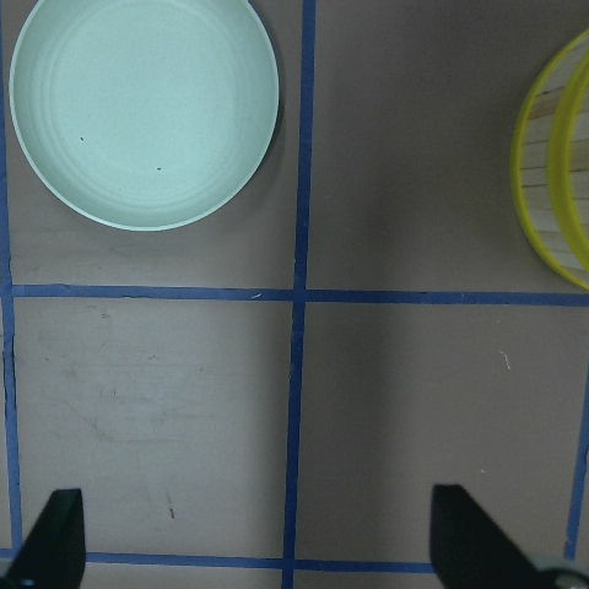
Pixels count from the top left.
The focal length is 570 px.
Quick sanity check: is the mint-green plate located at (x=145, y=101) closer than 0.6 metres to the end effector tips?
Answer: Yes.
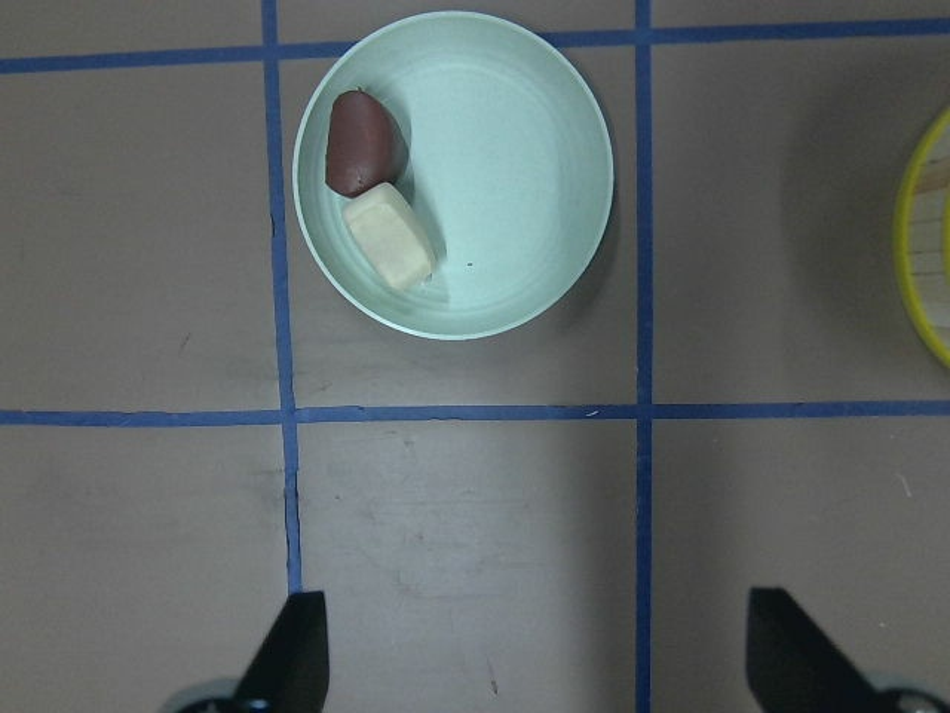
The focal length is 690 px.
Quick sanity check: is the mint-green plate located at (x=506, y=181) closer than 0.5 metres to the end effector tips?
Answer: Yes.
